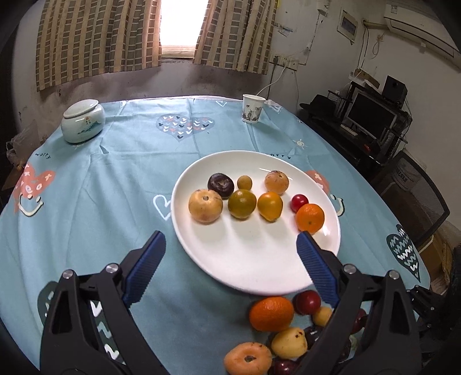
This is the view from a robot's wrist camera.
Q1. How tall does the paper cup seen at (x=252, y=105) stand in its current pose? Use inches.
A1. about 2.9 inches

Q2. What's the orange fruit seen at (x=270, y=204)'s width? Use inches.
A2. about 1.6 inches

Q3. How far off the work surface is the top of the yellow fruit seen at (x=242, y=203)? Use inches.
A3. about 1.5 inches

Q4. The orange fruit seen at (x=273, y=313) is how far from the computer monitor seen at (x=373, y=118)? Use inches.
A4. about 61.2 inches

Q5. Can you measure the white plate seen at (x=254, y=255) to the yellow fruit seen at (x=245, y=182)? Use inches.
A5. about 4.6 inches

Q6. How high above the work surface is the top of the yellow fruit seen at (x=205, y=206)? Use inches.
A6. about 1.4 inches

